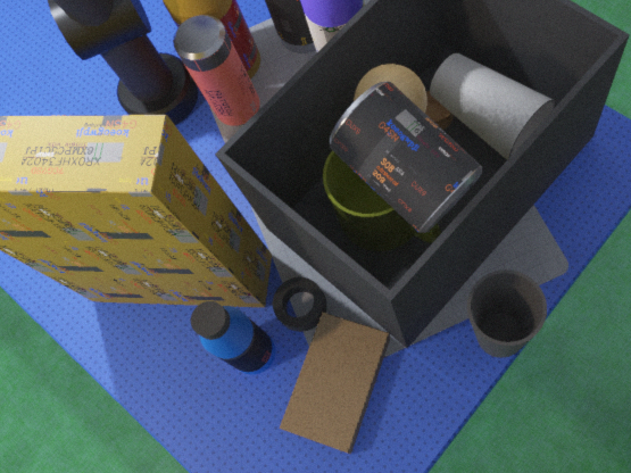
Query: which one is more distant the box located at 93,205 or the cup located at 489,102
Result: cup
Query: The bottle located at 233,337 closer than 50 in to the lens? True or false?
Result: true
Query: Give the depth of the point at 588,446 relative to the camera. [inches]
Result: 48.8
